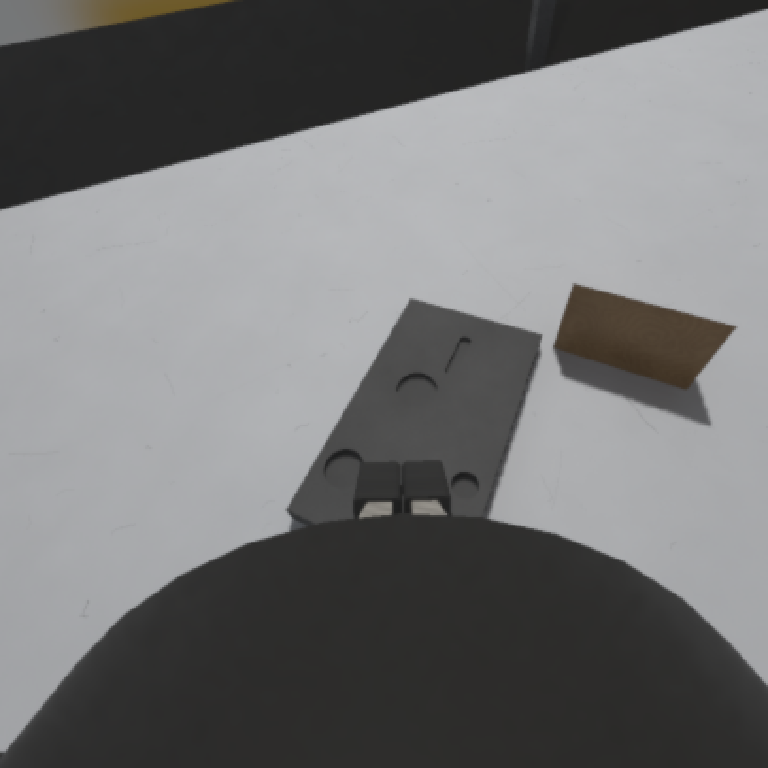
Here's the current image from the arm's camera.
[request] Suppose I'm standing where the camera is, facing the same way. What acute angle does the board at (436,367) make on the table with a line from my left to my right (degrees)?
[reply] 64
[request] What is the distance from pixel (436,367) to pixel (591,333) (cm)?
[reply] 9
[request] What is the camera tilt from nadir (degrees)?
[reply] 34
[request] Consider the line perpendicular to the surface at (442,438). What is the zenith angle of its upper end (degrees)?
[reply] 0
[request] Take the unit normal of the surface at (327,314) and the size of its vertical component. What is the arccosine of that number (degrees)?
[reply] 0
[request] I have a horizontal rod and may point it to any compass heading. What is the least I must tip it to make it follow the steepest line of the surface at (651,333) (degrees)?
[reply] 90
